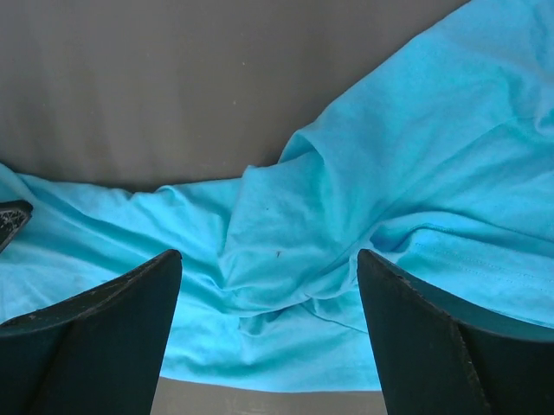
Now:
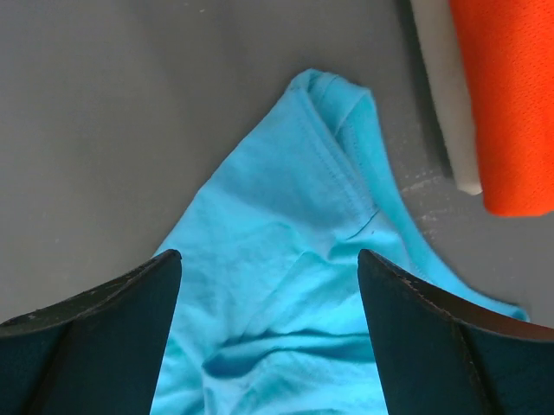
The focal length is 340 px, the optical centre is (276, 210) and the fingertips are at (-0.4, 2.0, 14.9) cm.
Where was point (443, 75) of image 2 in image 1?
out of view
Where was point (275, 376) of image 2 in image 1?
[413, 254]
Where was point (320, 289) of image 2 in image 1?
[505, 164]
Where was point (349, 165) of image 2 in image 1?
out of view
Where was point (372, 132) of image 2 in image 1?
out of view
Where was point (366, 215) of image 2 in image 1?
out of view
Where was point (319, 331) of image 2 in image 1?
[478, 217]
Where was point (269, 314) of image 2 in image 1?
[437, 181]
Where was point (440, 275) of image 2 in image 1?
out of view
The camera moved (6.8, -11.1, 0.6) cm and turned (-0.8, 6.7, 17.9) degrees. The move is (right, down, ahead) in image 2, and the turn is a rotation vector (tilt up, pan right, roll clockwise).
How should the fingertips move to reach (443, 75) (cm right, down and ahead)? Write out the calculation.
In image 1: out of view, so can't triangulate
Estimated depth ≈ 16.2 cm
Right of the camera = (x - centre x) · depth / focal length = (443 - 276) · 16.2 / 340 = 8.0 cm
Down from the camera = (y - centre y) · depth / focal length = (75 - 210) · 16.2 / 340 = -6.4 cm
Offset = (right, down, depth) - fingertips = (8.0, -6.4, 16.2) - (-0.4, 2.0, 14.9) = (8.4, -8.4, 1.3) cm
Between the fingers? no
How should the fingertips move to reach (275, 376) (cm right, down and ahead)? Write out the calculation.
In image 1: (413, 254)
Lens distortion: small
With the camera's turn undone = (413, 254) rotated by (0.8, -6.7, -17.9) degrees = (375, 211)
Shift in y = 211 - 376 = -165 px
Pixels from centre = 211 - 210 = 1 px
Depth = (focal length · move down - pixels from centre · move ahead) / shift = (340 · (-11.1) - 1 · 0.6) / (-165) = (-3774 - 0.6) / (-165) = -3774.6 / (-165) = 22.9 cm
Right of the camera = (x - centre x) · depth / focal length = (275 - 276) · 22.9 / 340 = -0.1 cm
Down from the camera = (y - centre y) · depth / focal length = (376 - 210) · 22.9 / 340 = 11.2 cm
Offset = (right, down, depth) - fingertips = (-0.1, 11.2, 22.9) - (-0.4, 2.0, 14.9) = (0.3, 9.2, 8.0) cm
Between the fingers? no
